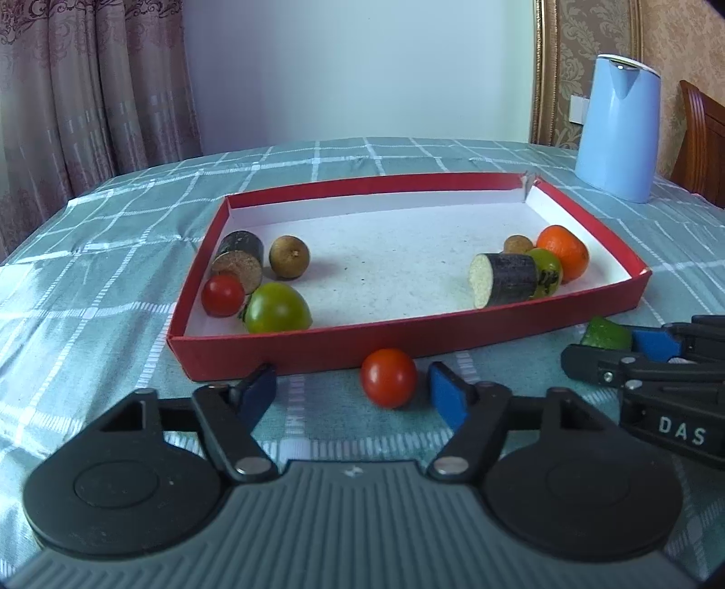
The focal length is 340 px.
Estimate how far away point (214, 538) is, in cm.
3.9
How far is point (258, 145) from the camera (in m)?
1.165
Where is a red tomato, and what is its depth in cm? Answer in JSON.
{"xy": [389, 378], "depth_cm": 14.2}
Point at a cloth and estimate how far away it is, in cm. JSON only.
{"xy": [90, 290], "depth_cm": 23.5}
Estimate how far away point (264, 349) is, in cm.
15.3
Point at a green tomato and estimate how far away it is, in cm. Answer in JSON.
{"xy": [548, 271], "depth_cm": 18.6}
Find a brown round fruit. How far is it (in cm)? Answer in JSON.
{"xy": [289, 257], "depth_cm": 22.1}
